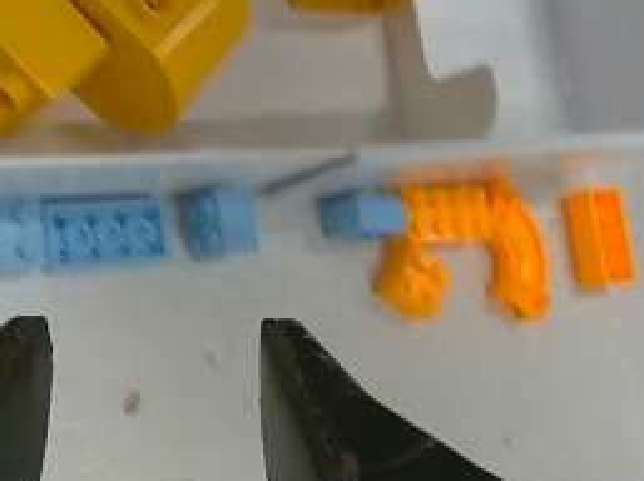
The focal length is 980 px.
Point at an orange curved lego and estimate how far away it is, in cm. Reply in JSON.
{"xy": [519, 269], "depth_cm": 29.8}
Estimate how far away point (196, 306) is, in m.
0.25
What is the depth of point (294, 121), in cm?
27.0
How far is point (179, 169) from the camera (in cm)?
21.7
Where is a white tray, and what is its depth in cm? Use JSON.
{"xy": [454, 91], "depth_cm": 26.9}
